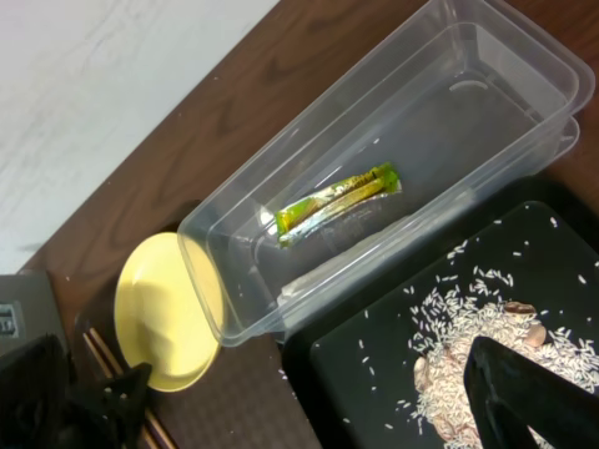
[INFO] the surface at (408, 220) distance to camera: 305 millimetres
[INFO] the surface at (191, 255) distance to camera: 378 millimetres
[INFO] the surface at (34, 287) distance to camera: 608 millimetres
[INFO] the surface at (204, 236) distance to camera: 398 millimetres
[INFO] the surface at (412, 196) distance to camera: 382 millimetres
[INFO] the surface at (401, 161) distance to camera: 393 millimetres
